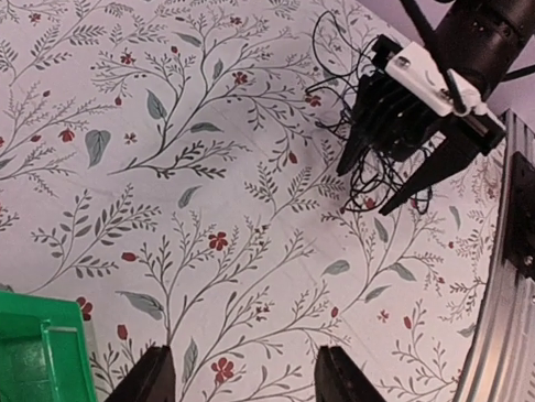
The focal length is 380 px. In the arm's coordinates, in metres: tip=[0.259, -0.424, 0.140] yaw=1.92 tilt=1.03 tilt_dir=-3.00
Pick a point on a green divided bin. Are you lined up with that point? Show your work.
Green divided bin: pixel (23, 340)
Spot straight below the gripper: (173, 371)
Error right in the image ≈ -0.093 m
Error up in the image ≈ 0.006 m
Image right, in the arm's axes = (cos(yaw), sin(yaw)) = (cos(1.92), sin(1.92)) = (-0.342, 0.940)
Image up, in the arm's axes = (-sin(yaw), cos(yaw)) = (-0.940, -0.342)
Move = error right * image right + error up * image up = -0.093 * (-0.342, 0.940) + 0.006 * (-0.940, -0.342) = (0.026, -0.089) m
Target = tip + move = (0.259, -0.424) + (0.026, -0.089) = (0.285, -0.513) m
Distance to move = sqrt(0.026^2 + (-0.089)^2) = 0.093 m
Lined up (within 0.02 m)? 0.093 >= 0.02, so no
